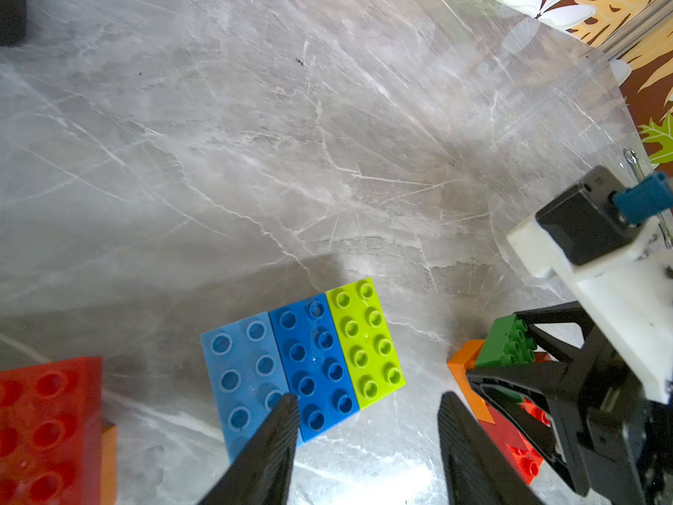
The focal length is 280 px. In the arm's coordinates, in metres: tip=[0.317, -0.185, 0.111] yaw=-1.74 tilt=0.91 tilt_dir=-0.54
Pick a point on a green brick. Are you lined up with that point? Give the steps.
Green brick: pixel (360, 321)
Spot straight below the gripper: (319, 393)
Error right in the image: about 0.021 m
Error up in the image: about 0.035 m
Image right, in the arm's axes = (cos(yaw), sin(yaw)) = (cos(-1.74), sin(-1.74)) = (-0.168, -0.986)
Image up, in the arm's axes = (-sin(yaw), cos(yaw)) = (0.986, -0.168)
Move = error right * image right + error up * image up = 0.021 * (-0.168, -0.986) + 0.035 * (0.986, -0.168) = (0.031, -0.027) m
Goal = tip + move = (0.317, -0.185) + (0.031, -0.027) = (0.348, -0.212) m
Distance to move = sqrt(0.031^2 + (-0.027)^2) = 0.041 m
Lined up (within 0.02 m)? 0.041 >= 0.02, so no
